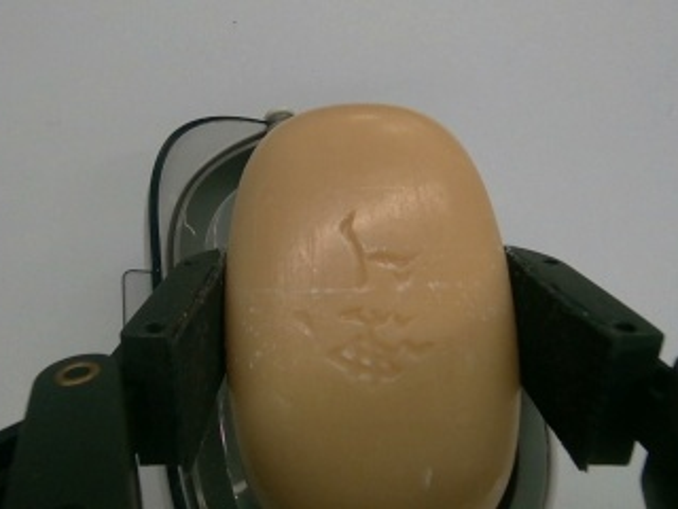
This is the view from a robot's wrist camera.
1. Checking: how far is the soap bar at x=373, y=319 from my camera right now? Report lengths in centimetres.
About 7.8 cm
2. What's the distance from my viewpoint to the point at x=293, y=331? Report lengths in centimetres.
About 7.8 cm
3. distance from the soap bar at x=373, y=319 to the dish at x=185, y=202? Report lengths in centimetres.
About 8.3 cm
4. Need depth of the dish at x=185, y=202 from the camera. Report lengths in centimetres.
About 13.7 cm
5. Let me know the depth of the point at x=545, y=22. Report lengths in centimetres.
About 24.2 cm
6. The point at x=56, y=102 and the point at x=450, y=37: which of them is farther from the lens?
The point at x=450, y=37
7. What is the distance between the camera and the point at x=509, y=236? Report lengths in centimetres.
About 18.5 cm
